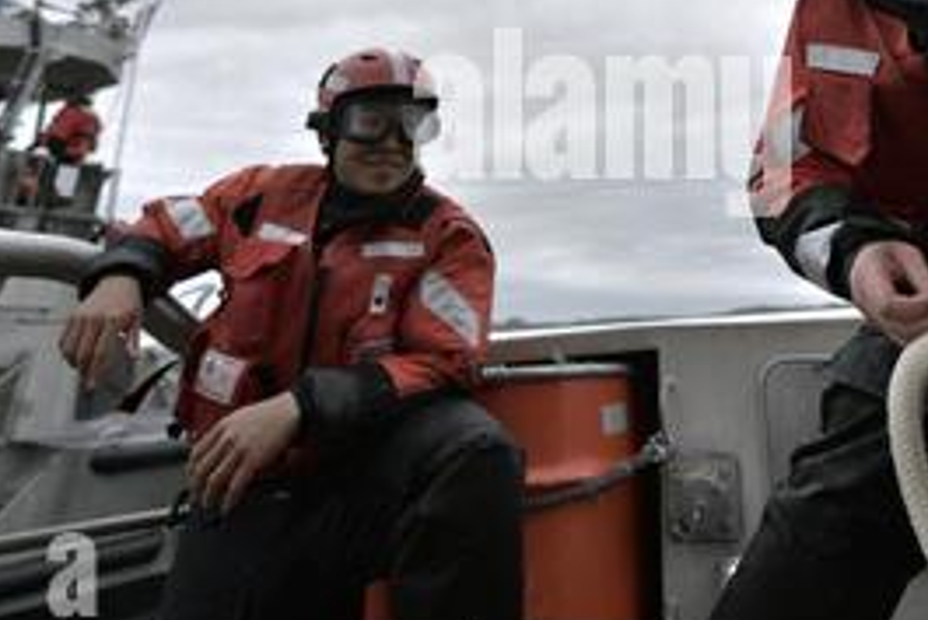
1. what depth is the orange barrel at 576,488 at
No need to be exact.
The z-distance from the camera to the orange barrel at 576,488 is 221 centimetres.
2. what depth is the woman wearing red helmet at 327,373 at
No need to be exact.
The z-distance from the camera to the woman wearing red helmet at 327,373 is 189 centimetres.
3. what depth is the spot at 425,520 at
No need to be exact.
The z-distance from the camera to the spot at 425,520 is 181 centimetres.
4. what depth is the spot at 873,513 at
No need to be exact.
The z-distance from the camera to the spot at 873,513 is 143 centimetres.
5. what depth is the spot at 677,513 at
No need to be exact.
The z-distance from the camera to the spot at 677,513 is 240 centimetres.
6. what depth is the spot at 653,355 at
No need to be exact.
The z-distance from the camera to the spot at 653,355 is 252 centimetres.
